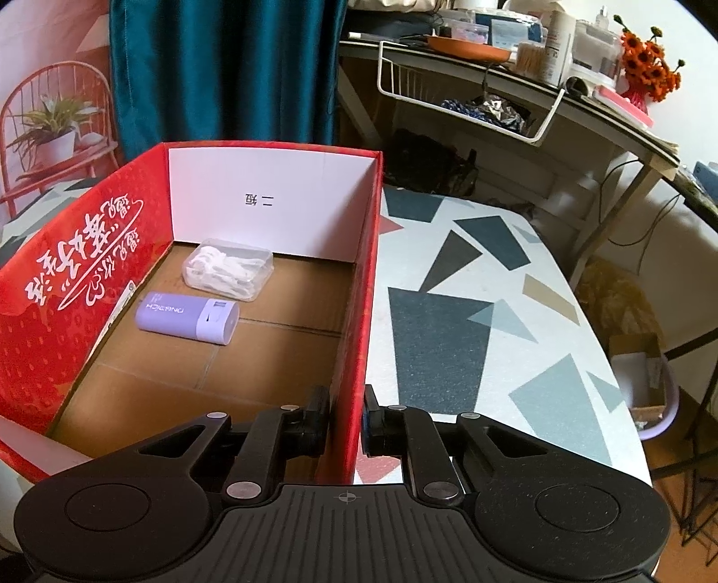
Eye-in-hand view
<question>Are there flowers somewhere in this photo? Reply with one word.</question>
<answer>Yes</answer>
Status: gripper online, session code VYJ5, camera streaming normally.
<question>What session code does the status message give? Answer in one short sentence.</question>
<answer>The session code is VYJ5.</answer>
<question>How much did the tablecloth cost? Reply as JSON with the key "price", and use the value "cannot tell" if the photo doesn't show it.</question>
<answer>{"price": "cannot tell"}</answer>
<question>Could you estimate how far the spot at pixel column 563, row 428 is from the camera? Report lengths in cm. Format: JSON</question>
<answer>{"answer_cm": 23.6}</answer>
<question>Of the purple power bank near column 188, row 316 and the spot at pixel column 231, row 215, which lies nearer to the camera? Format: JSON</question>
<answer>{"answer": "purple power bank near column 188, row 316"}</answer>
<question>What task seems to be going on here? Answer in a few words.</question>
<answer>Picking or placing items in a box</answer>
